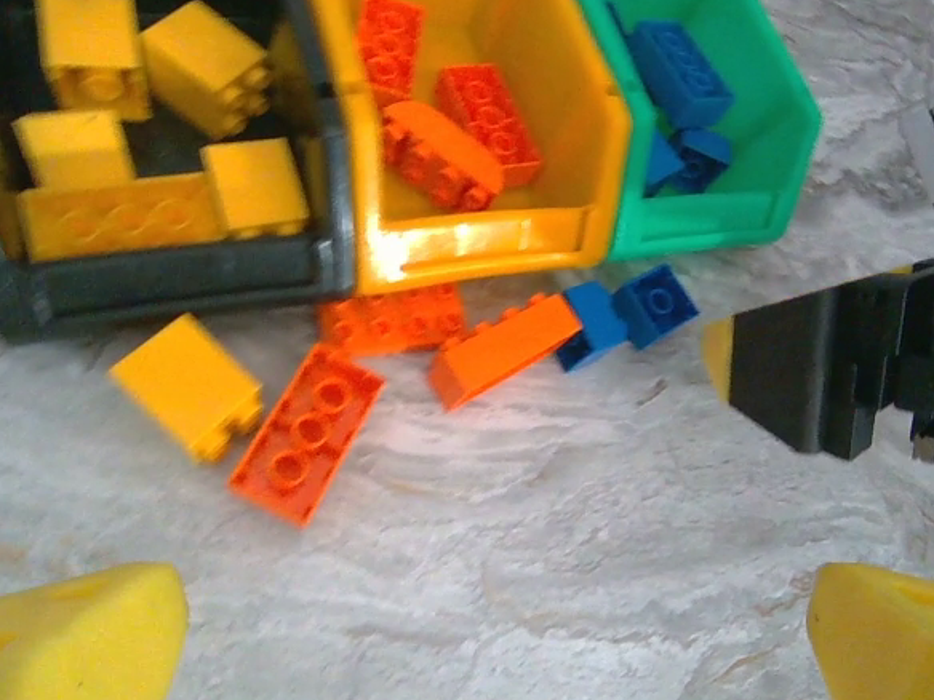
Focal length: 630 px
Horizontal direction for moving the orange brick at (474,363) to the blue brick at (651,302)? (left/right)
Right
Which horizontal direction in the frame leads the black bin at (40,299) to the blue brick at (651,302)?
Right
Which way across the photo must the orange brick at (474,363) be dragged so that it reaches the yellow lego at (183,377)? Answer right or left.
Left
